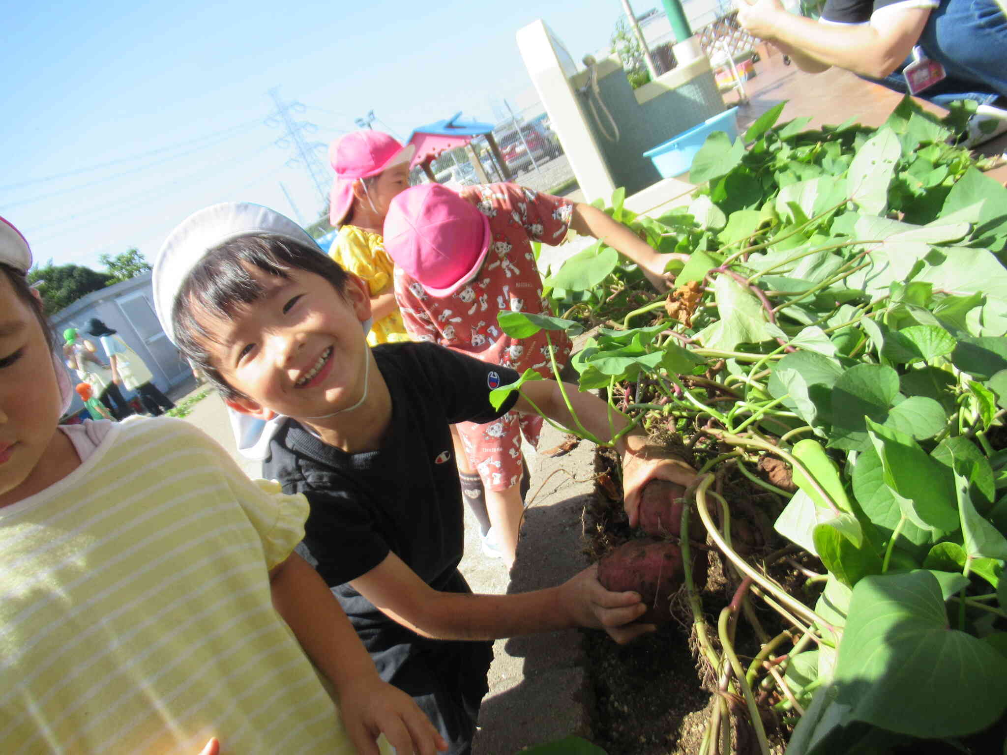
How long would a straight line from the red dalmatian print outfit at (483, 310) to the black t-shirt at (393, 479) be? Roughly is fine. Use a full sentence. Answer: The black t-shirt at (393, 479) lies at a distance from the red dalmatian print outfit at (483, 310) of about 46 centimetres.
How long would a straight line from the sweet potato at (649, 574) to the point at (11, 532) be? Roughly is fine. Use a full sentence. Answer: The point at (11, 532) lies at a distance from the sweet potato at (649, 574) of about 57 centimetres.
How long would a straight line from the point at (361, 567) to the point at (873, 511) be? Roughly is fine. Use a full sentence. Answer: The point at (873, 511) lies at a distance from the point at (361, 567) of about 51 centimetres.
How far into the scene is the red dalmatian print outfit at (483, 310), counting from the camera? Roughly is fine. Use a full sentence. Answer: In camera coordinates, the red dalmatian print outfit at (483, 310) has a depth of 125 centimetres.
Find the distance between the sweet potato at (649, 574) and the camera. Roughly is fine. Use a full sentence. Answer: The sweet potato at (649, 574) appears at a camera distance of 71 centimetres.
